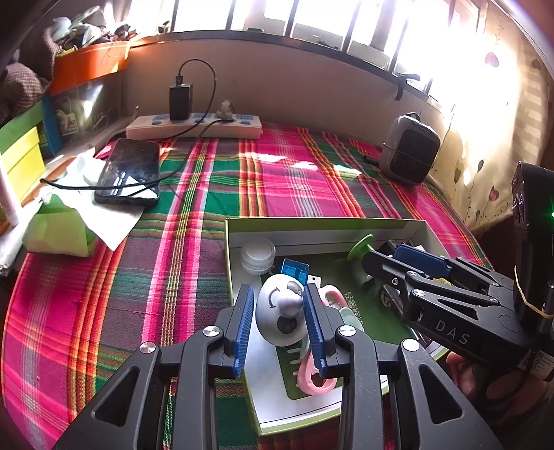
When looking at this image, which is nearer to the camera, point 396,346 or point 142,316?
point 396,346

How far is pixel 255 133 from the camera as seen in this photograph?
1.134 feet

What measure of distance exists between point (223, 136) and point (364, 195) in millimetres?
253

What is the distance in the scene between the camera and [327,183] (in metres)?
0.293

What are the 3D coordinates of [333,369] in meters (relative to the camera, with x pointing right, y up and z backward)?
(0.021, -0.049, -0.064)

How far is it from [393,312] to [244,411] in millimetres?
151

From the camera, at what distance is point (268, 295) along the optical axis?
0.378ft

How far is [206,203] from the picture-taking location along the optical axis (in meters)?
0.213

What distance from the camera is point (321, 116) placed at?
18.24 inches

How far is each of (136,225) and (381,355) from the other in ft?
0.709

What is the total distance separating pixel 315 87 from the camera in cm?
41.1

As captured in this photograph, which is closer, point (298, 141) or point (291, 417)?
point (291, 417)

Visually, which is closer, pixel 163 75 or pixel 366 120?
pixel 163 75

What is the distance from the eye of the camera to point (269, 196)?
0.244m

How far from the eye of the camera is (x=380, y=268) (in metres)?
0.143

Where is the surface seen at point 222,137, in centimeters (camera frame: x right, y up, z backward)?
(-9.3, 17.0, -33.7)

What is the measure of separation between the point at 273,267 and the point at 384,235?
0.435ft

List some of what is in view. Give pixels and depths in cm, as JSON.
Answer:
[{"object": "grey nose", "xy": [286, 303], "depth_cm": 10.5}]
